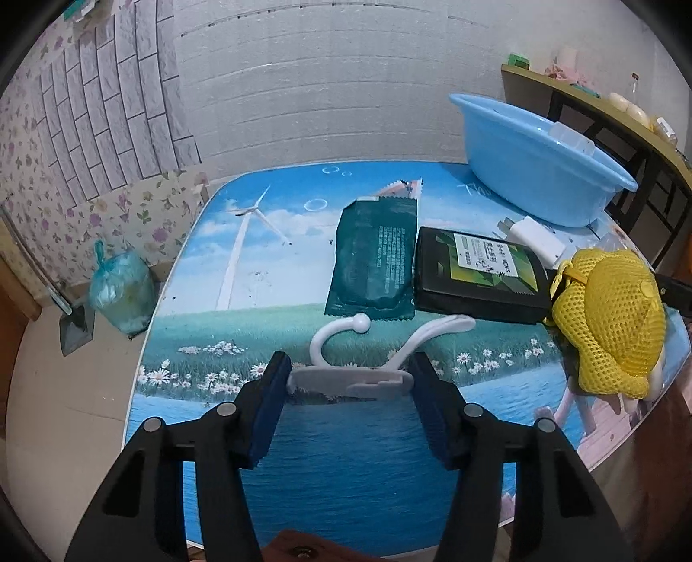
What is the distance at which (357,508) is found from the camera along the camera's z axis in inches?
3.35

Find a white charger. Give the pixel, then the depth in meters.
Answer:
(534, 236), 0.165 meters

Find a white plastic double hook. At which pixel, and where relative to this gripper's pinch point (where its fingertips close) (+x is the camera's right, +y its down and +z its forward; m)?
[351, 375], offset (0.002, 0.006, -0.011)

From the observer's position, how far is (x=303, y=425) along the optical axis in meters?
0.11

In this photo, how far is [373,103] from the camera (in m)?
0.58

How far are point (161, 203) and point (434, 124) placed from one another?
88.7cm

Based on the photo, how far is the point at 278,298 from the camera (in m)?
0.16

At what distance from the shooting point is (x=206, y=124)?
0.54m

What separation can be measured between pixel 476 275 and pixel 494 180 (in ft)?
0.54

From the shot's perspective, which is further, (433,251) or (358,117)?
(358,117)

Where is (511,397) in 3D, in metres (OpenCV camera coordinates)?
(0.088, 0.058, 0.114)

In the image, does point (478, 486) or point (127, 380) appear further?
point (127, 380)

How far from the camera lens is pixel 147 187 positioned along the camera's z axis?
2.037ft

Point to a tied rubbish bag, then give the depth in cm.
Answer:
(121, 292), 65.3 cm

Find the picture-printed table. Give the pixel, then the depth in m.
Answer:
[337, 459], 0.101 m

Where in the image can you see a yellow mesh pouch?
[610,319]

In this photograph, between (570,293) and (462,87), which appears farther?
(462,87)

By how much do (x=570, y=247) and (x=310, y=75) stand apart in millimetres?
656

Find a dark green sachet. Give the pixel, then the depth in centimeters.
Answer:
[376,263], 15.6 centimeters

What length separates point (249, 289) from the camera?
0.17m

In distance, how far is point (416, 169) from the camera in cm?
28.7

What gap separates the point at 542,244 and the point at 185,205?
0.90 m

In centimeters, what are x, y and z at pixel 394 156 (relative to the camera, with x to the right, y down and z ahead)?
(13.8, -39.6, 71.3)
